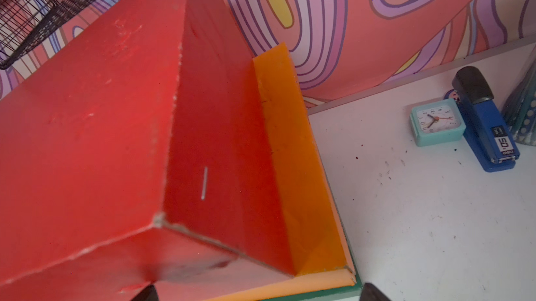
the small teal square clock seen at (437, 121) L-R distance from jaws: right 29.2cm
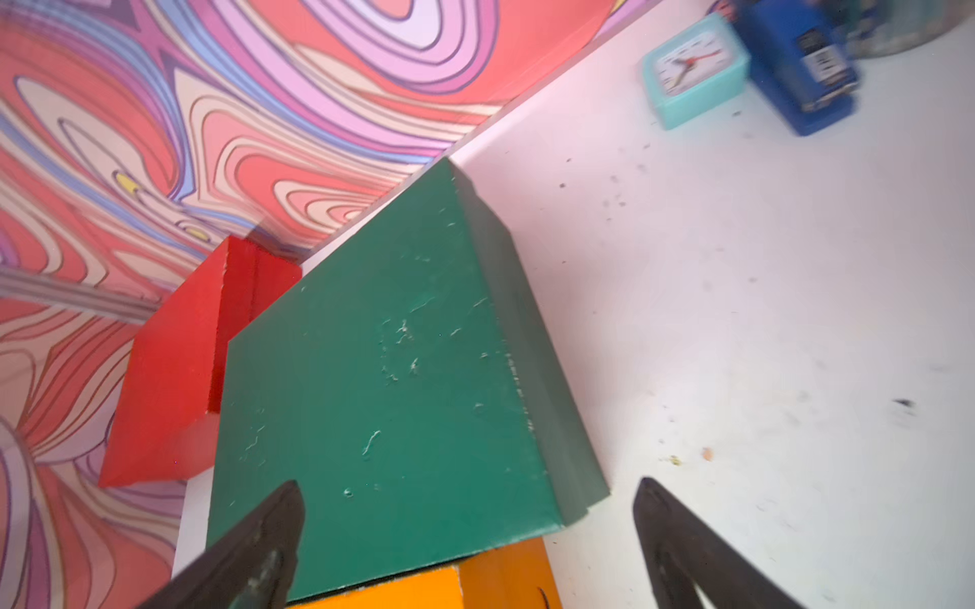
the teal clock seen at (695, 70) L-R distance from jaws: right 18.3cm
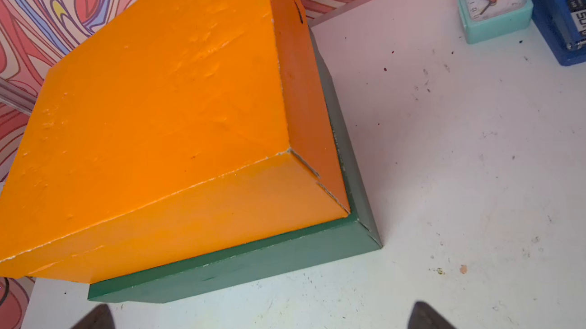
the teal clock seen at (496, 5) L-R distance from jaws: right 27.1cm
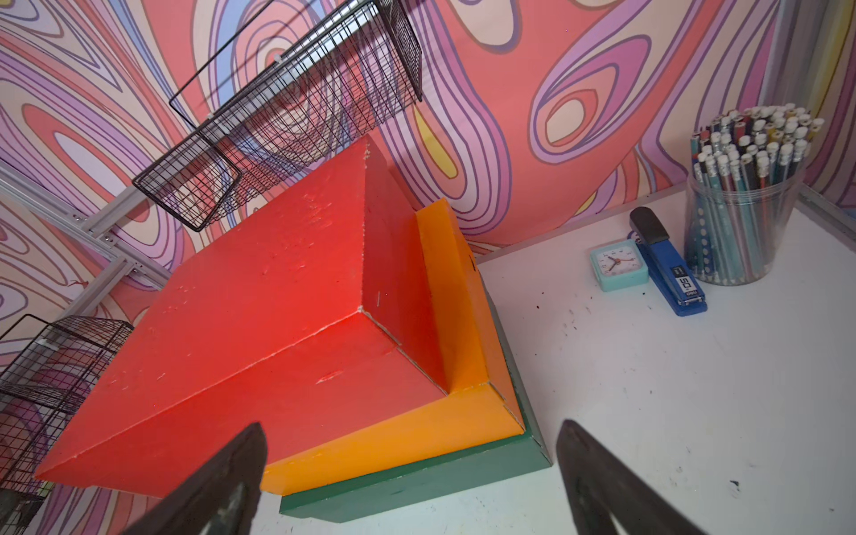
the pen cup seen at (735, 221) L-R distance from jaws: right 34.6cm
